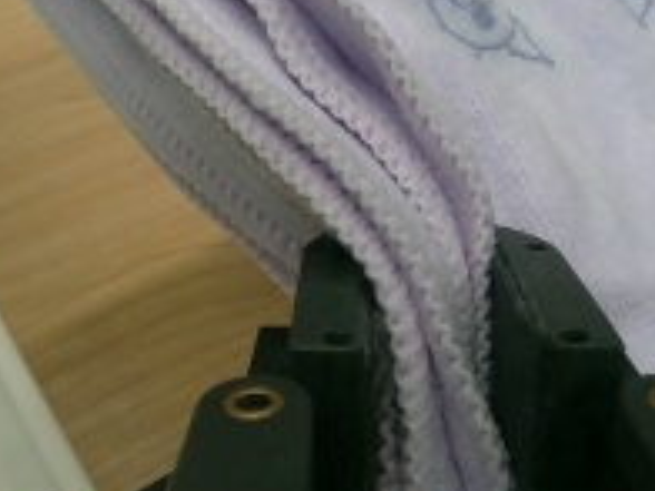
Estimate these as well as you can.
depth to pixel <335, 335>:
78 mm
camera depth of pixel <101, 389>:
238 mm
pixel <312, 342> z distance from camera:
75 mm
camera depth of pixel <342, 405>:
75 mm
estimated depth of pixel <202, 68>:
93 mm
